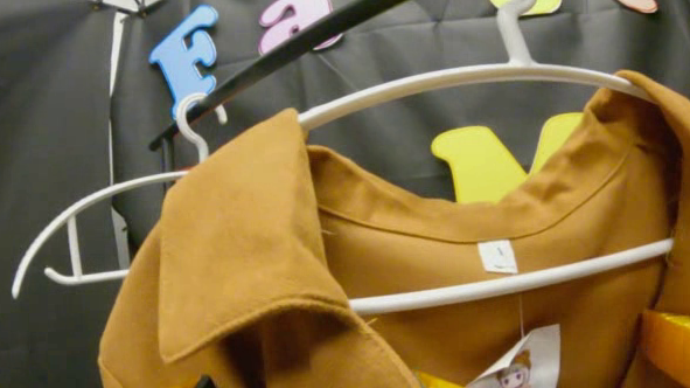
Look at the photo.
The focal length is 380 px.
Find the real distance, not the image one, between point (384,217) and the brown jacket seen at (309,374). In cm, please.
8.0 centimetres
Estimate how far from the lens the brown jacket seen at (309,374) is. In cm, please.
8.9 centimetres
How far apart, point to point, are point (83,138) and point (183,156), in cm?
27.4 centimetres
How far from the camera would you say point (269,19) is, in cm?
79.7 centimetres
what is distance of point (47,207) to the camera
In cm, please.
63.2 centimetres
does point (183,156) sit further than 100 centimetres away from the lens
no
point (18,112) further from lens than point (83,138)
no
